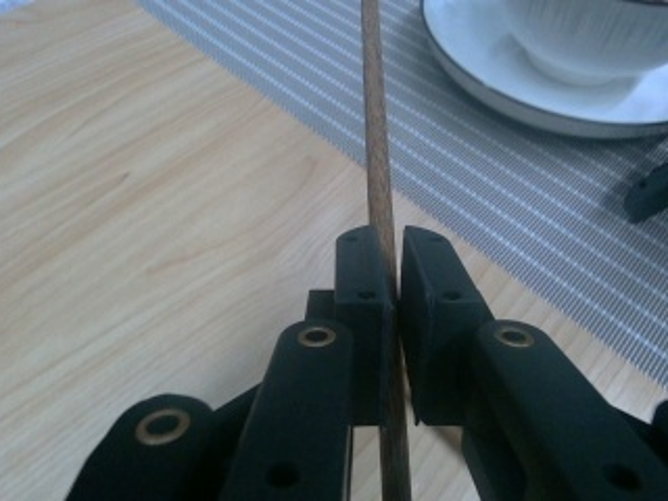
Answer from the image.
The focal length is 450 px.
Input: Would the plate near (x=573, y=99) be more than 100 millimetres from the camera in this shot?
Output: Yep
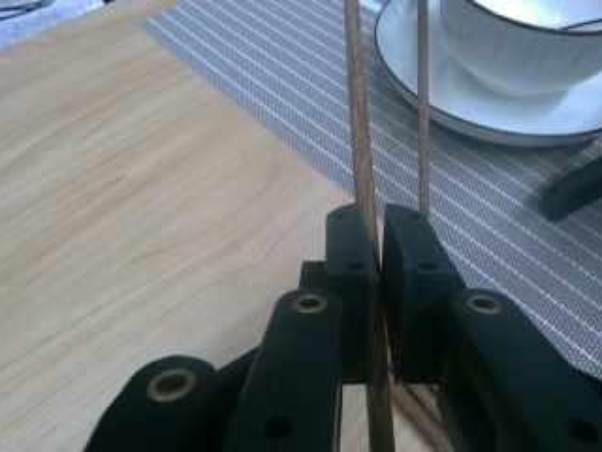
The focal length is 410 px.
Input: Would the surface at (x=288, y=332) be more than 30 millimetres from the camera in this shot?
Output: Yep
